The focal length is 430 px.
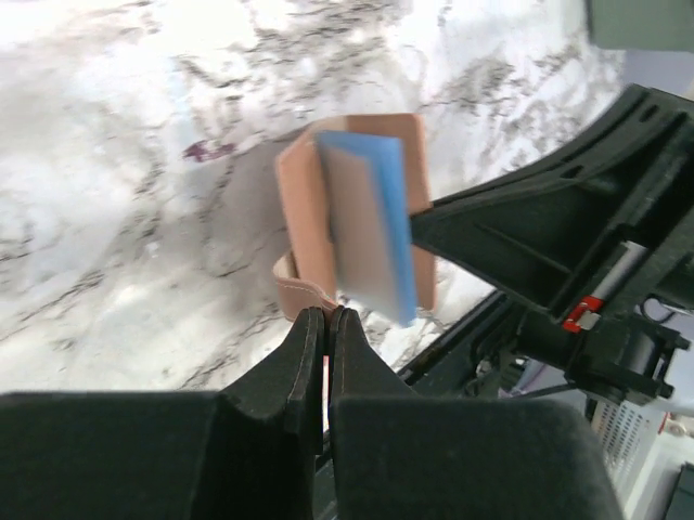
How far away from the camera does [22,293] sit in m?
0.16

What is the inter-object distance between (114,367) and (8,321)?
4.6 cm

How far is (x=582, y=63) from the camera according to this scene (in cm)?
45.7

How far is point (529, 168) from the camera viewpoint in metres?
0.20

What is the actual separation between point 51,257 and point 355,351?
5.26 inches

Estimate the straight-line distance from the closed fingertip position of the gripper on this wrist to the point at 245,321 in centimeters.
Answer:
9.9

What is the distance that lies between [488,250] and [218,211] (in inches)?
5.23

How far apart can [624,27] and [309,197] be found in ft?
1.36

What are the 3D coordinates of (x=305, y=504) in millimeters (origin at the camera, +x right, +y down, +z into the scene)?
(-8, 43, 75)

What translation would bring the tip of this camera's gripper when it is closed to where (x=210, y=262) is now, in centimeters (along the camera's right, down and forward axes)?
(-6.2, -2.0, 6.1)

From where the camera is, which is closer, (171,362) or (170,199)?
(170,199)

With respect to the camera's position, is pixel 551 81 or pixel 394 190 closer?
pixel 394 190

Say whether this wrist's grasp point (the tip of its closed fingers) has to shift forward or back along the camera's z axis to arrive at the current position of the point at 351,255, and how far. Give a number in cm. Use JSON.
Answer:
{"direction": "forward", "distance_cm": 7.3}

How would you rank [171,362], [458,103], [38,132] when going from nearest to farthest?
[38,132] → [171,362] → [458,103]

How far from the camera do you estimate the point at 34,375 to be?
0.551 feet

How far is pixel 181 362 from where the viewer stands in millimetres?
212

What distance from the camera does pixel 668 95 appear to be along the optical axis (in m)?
0.16

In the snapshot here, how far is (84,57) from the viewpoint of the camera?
0.505 ft

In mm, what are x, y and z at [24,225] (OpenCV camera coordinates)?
(-120, -14, 154)

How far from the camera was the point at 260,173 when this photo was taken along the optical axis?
21.7 cm

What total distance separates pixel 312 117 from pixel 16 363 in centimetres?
17.5

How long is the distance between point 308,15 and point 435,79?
11.4 cm

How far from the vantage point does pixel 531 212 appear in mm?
192

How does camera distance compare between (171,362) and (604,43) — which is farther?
(604,43)

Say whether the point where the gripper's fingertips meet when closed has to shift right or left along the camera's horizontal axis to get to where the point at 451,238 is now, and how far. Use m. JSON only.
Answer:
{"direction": "right", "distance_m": 0.057}

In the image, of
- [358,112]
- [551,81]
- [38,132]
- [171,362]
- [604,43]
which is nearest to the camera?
[38,132]

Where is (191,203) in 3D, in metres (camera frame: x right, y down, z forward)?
(-0.074, -0.029, 0.196)
